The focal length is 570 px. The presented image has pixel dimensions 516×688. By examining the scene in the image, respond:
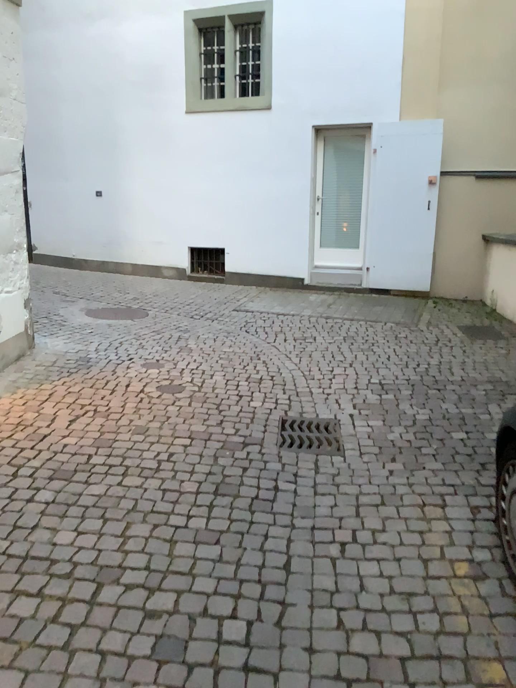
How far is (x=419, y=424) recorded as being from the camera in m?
3.66

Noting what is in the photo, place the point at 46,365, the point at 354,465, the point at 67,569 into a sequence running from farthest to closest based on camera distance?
the point at 46,365 → the point at 354,465 → the point at 67,569

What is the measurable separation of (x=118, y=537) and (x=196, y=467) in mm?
723

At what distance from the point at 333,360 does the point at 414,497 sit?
2297mm

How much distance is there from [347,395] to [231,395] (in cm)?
85

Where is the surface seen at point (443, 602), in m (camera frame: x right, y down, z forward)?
(0.65, 0.93, 2.01)

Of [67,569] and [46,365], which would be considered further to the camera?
[46,365]

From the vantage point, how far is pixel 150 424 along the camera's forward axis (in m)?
3.55

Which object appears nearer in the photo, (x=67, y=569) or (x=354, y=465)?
(x=67, y=569)

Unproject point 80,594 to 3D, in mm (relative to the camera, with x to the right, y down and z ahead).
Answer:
(-617, 901, 2000)

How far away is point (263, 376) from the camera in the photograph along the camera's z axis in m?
4.55

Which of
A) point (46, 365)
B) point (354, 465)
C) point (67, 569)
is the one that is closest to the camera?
point (67, 569)

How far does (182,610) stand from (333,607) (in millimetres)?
522

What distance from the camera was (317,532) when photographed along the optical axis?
2465 millimetres

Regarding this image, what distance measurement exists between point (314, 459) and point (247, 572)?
1089 millimetres

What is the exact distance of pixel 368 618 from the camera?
6.37 feet

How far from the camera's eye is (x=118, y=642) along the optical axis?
1.79 meters

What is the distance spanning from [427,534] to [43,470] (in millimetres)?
1873

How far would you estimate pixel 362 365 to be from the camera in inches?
190

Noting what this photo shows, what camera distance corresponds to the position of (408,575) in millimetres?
2156

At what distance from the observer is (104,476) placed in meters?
2.87

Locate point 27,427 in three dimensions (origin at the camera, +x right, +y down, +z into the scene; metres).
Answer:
(-1.37, 0.54, 3.40)
